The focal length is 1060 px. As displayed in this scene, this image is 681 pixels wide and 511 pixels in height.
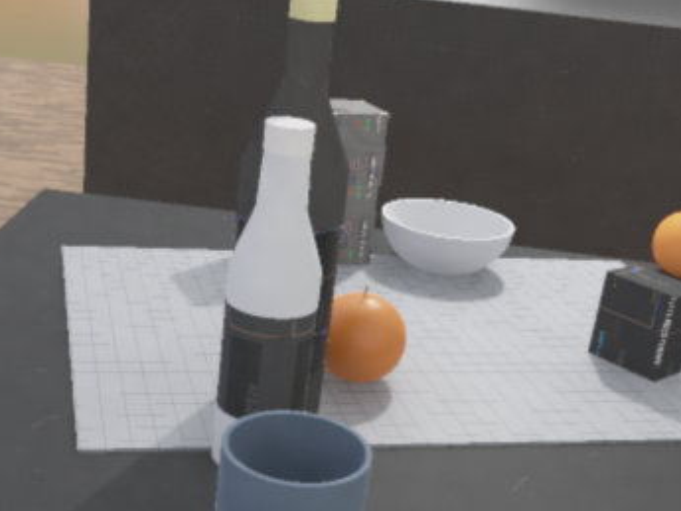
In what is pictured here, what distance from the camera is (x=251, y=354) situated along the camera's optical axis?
0.667 metres

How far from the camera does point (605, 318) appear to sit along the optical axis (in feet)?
3.140

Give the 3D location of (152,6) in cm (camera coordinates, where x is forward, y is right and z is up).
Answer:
(143.2, -25.1, 33.1)

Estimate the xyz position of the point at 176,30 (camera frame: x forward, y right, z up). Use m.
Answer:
(1.441, -0.220, 0.302)

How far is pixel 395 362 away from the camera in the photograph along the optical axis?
0.835m

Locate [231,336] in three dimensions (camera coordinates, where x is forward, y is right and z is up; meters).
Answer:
(0.673, -0.069, -0.051)

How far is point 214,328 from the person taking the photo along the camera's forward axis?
0.921 m

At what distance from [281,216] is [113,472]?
203 millimetres

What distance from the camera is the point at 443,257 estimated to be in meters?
1.089

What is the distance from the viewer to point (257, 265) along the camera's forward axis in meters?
0.652

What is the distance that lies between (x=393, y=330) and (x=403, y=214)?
1.244 ft

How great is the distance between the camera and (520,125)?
1469mm

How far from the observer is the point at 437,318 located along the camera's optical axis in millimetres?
1009

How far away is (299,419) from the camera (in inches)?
21.82
